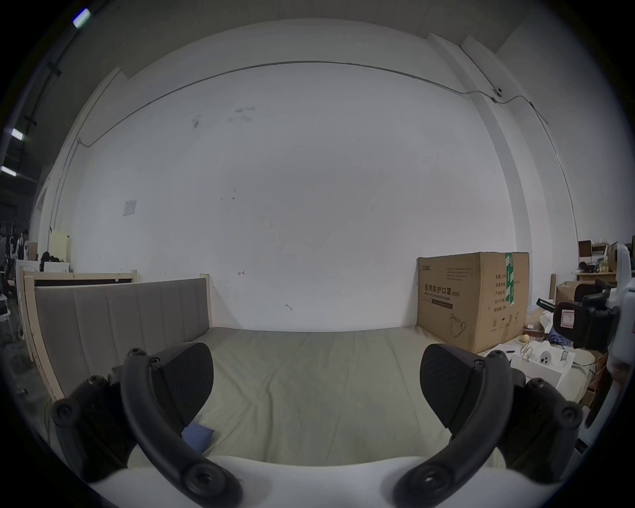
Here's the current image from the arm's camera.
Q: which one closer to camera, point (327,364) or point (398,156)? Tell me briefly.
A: Comparing point (327,364) with point (398,156), the nearer to the camera is point (327,364).
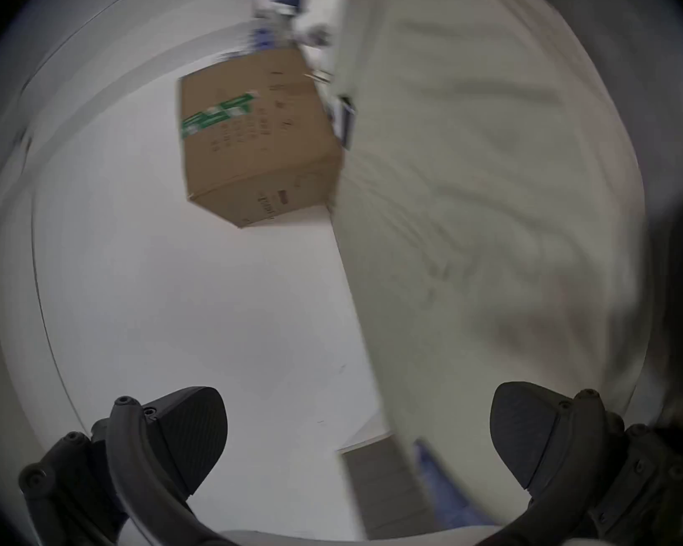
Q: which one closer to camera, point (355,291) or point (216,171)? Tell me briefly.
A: Comparing point (355,291) with point (216,171), the nearer to the camera is point (216,171).
